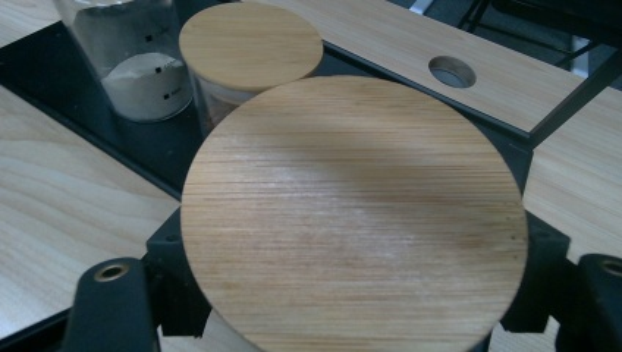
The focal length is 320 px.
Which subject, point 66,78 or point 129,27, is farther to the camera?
point 66,78

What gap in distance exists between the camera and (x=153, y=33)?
17.8 centimetres

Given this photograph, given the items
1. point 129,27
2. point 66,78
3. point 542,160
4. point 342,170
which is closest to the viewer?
point 342,170

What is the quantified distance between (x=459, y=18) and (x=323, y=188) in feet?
6.403

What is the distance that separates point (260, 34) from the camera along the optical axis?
6.13 inches

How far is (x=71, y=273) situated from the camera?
0.581 ft

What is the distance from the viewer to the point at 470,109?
267 millimetres

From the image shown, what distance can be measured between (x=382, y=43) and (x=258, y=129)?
0.314 m

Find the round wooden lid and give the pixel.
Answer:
[352, 213]

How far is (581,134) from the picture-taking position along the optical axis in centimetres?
29.8

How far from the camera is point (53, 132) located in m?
0.225

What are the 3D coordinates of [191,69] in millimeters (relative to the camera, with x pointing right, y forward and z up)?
(-52, 139, 47)

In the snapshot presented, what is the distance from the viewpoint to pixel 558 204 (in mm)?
247

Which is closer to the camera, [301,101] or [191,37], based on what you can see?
[301,101]

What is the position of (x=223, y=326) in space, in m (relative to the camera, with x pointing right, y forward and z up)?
(-0.047, 0.172, -0.082)

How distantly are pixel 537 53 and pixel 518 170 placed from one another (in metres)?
1.458

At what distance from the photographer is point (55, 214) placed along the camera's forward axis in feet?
0.636

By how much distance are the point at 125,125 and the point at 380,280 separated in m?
0.226
